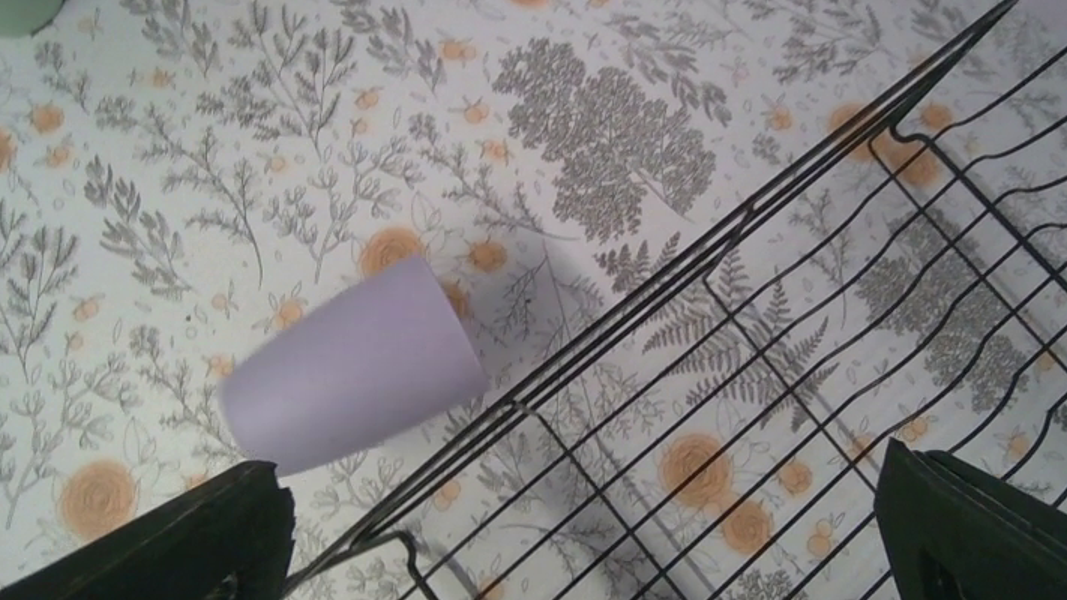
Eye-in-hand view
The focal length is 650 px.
Prompt: how wide the lavender cup is? Don't use digits.
Response: Seven centimetres.

Prompt: What would the lavender cup measure tip to tip? Don't use digits.
Response: Eleven centimetres.

Prompt: Of the lavender cup and the dish rack, which one is farther from the camera?
Response: The dish rack.

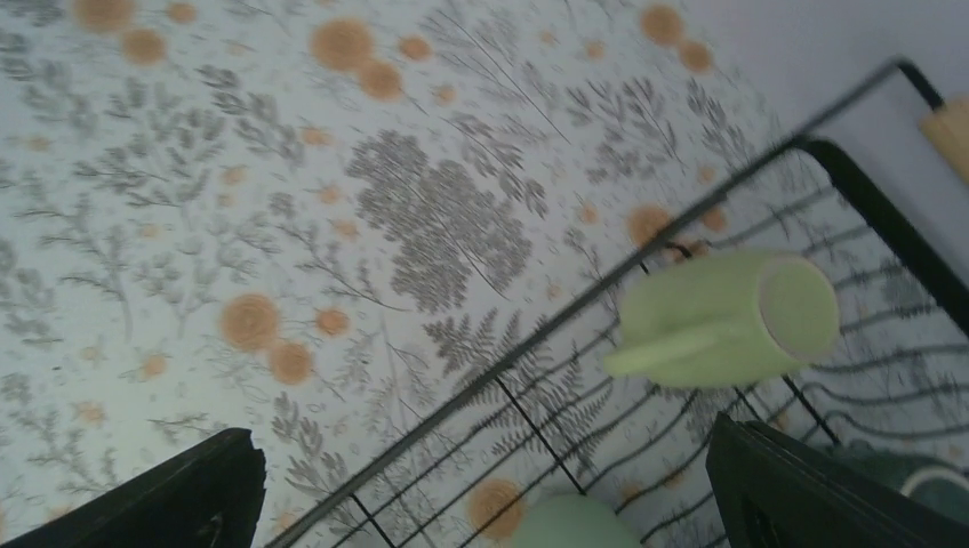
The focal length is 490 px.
Prompt: how wide the light green cup located at column 728, row 320 is? Don't use digits.
Response: Seven centimetres.

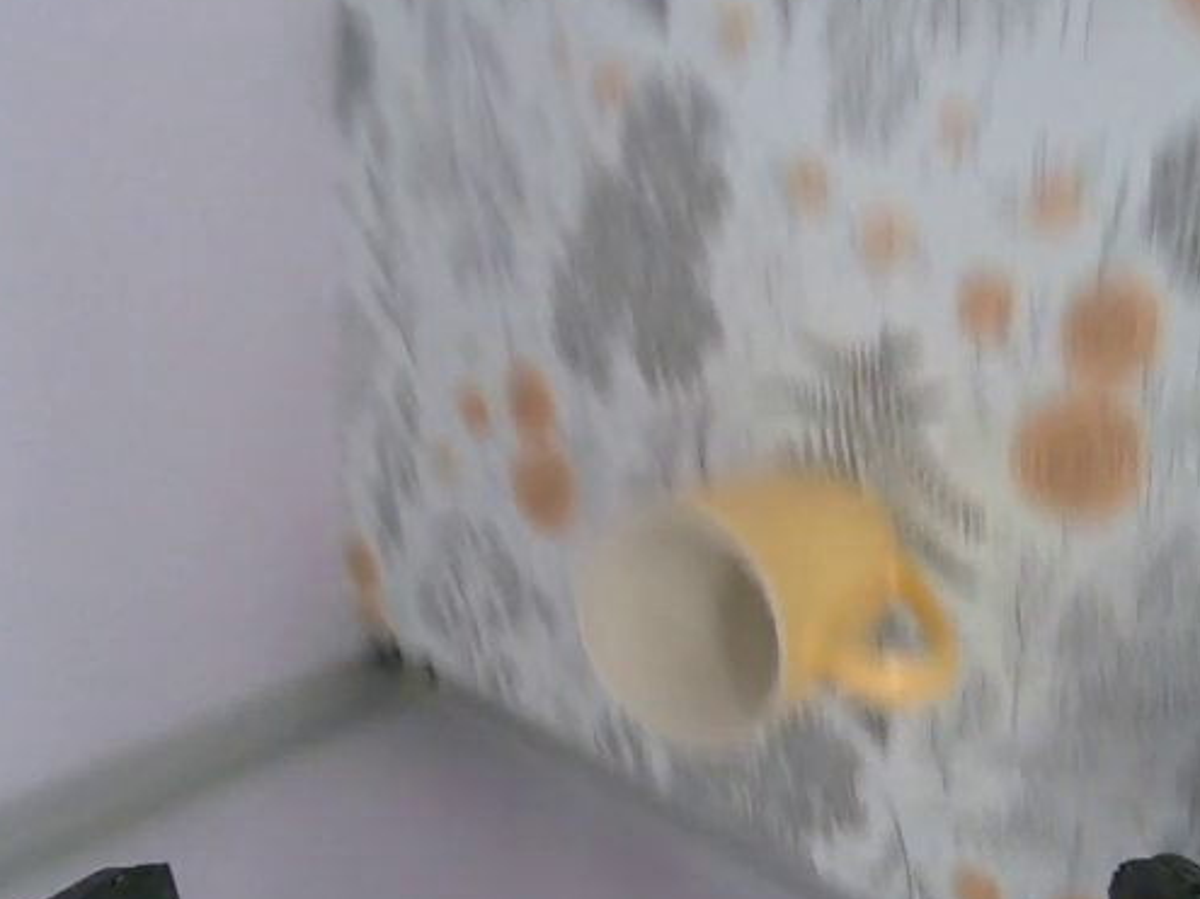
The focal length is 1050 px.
Prompt: how wide the yellow mug is? Don't use digits.
Response: Seven centimetres.

